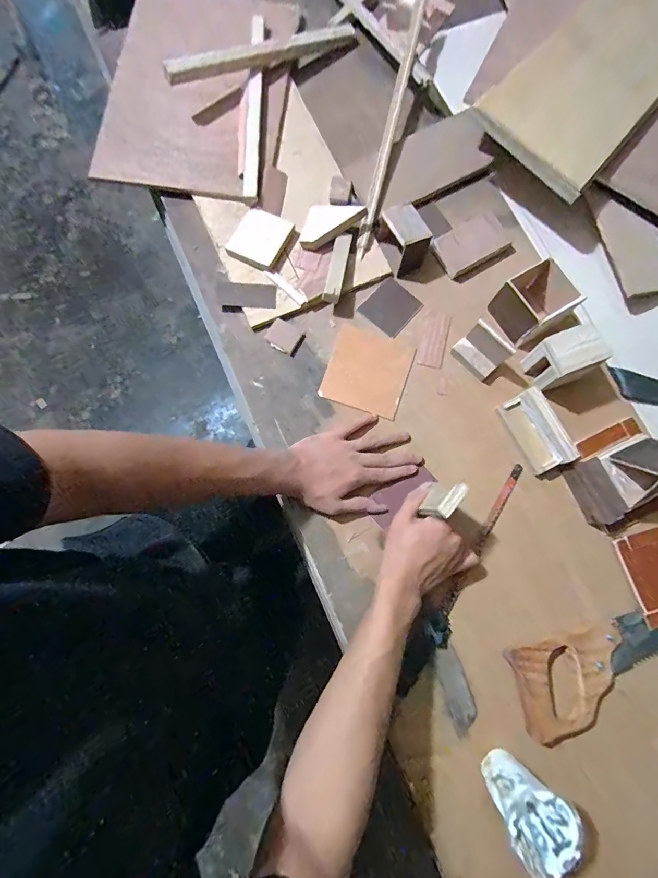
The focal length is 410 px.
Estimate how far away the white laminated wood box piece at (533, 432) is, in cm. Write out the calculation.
Endpoints: (516, 396), (559, 468)
True size ~ 10.9 cm
Size in pixels = sqrt((559 - 516)**2 + (468 - 396)**2) = 84 px
Depth = focal length * true size / size in pixels = 410 * 10.9 / 84 = 53.2 cm
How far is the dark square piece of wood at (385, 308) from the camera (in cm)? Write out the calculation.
Endpoints: (405, 288), (373, 324)
True size ~ 6.8 cm
Size in pixels = sqrt((405 - 373)**2 + (324 - 288)**2) = 48 px
Depth = focal length * true size / size in pixels = 410 * 6.8 / 48 = 58.1 cm
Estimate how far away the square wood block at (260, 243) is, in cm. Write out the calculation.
Endpoints: (273, 214), (245, 263)
True size ~ 7.8 cm
Size in pixels = sqrt((273 - 245)**2 + (263 - 214)**2) = 56 px
Depth = focal length * true size / size in pixels = 410 * 7.8 / 56 = 57.1 cm
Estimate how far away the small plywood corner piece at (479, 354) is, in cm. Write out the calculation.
Endpoints: (467, 333), (501, 365)
True size ~ 6.3 cm
Size in pixels = sqrt((501 - 467)**2 + (365 - 333)**2) = 47 px
Depth = focal length * true size / size in pixels = 410 * 6.3 / 47 = 55.0 cm
